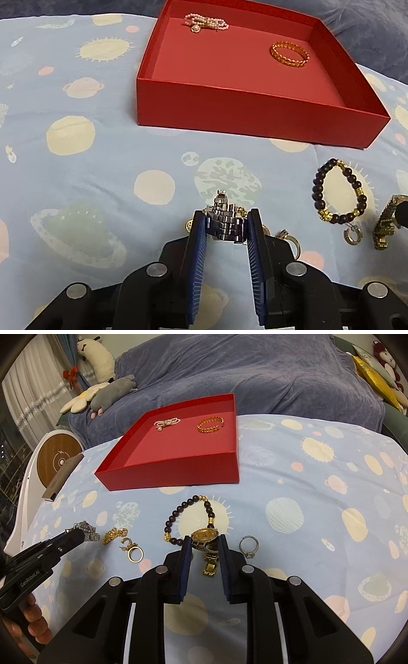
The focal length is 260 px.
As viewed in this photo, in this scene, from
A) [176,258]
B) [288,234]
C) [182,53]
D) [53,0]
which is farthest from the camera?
[53,0]

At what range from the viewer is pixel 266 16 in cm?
36.1

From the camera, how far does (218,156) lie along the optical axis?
221 mm

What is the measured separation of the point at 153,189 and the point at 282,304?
14.1 cm

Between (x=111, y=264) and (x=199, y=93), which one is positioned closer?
(x=111, y=264)

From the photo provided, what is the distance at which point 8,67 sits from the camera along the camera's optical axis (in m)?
0.246

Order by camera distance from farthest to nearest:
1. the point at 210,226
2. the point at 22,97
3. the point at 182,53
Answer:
the point at 182,53 > the point at 22,97 > the point at 210,226

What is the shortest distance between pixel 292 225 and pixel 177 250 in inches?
5.04

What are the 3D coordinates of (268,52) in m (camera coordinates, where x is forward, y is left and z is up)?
(0.343, -0.088, 0.159)

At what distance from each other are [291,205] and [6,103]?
0.292m

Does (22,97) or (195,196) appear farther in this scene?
(22,97)

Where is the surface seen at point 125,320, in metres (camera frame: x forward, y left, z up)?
(0.055, 0.020, -0.038)

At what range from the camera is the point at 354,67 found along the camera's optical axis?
272 mm

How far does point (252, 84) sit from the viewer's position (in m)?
0.290

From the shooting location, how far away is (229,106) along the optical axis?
0.210m

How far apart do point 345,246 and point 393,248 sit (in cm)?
5.9

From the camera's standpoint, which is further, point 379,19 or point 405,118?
point 379,19

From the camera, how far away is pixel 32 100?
22.2cm

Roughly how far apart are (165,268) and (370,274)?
0.596ft

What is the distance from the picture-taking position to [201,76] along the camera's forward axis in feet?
0.927

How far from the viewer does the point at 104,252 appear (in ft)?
0.520

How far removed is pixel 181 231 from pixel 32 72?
0.246m

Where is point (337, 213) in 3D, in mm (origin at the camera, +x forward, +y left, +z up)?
(205, -114, -43)
